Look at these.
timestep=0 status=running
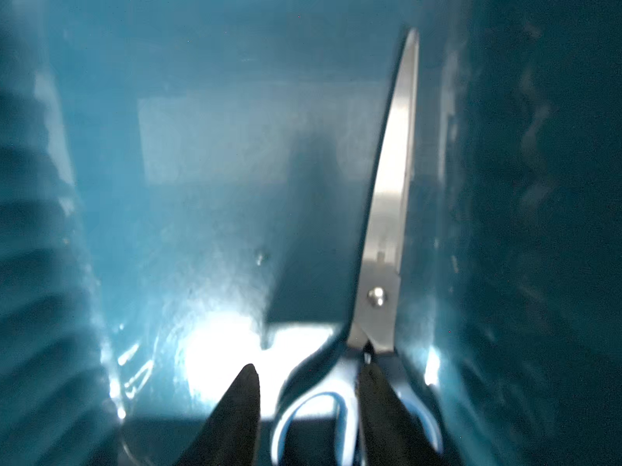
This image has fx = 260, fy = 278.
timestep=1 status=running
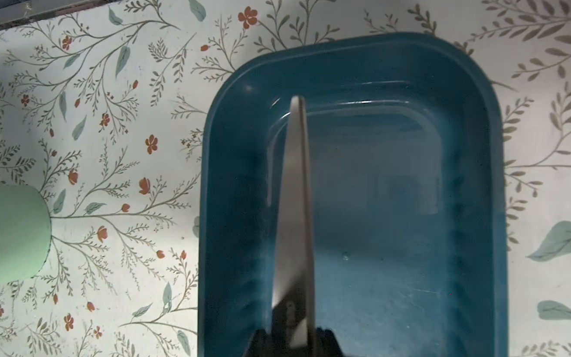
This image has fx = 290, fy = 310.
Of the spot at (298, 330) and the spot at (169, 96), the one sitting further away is the spot at (169, 96).
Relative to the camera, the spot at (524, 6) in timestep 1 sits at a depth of 181 mm.
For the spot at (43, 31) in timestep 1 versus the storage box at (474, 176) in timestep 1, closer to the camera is the storage box at (474, 176) in timestep 1.
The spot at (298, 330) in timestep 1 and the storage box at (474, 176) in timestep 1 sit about 130 mm from each other.
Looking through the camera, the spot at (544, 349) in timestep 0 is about 67 mm away.
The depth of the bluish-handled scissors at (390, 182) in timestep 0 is 86 mm.
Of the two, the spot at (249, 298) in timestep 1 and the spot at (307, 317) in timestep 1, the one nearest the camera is the spot at (307, 317) in timestep 1.
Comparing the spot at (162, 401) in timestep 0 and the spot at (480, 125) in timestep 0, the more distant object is the spot at (162, 401) in timestep 0.
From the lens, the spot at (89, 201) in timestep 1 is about 321 mm away.
